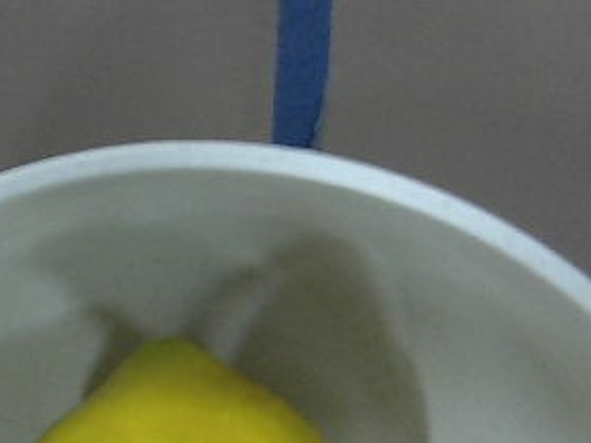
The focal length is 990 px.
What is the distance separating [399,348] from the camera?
19.1 centimetres

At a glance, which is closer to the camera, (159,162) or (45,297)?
(159,162)

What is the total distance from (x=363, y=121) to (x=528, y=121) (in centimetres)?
3.0

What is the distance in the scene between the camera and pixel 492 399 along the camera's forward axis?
0.631 feet

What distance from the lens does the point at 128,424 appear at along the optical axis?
0.467ft

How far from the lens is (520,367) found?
19.2 cm

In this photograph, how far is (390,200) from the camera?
0.446 feet

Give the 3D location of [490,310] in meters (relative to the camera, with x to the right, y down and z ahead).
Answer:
(0.036, 0.017, 0.189)

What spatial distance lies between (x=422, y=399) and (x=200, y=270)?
0.050 m

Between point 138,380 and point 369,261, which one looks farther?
point 369,261

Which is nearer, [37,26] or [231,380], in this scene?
[231,380]

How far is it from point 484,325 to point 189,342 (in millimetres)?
56

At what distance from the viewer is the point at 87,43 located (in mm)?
187

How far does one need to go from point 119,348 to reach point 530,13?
0.322 feet

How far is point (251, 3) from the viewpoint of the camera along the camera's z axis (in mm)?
187

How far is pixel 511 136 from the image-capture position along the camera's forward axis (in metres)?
0.190

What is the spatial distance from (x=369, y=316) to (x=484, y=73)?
0.049 m

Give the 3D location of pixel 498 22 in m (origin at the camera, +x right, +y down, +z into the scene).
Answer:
(0.036, -0.036, 0.188)

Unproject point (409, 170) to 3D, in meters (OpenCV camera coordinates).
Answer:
(0.021, -0.009, 0.190)

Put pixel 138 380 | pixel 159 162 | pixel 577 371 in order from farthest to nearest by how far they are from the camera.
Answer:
pixel 577 371 > pixel 138 380 > pixel 159 162

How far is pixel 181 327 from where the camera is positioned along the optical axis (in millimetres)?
190

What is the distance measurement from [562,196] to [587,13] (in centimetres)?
3.3

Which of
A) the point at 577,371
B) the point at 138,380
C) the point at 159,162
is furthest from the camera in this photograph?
the point at 577,371
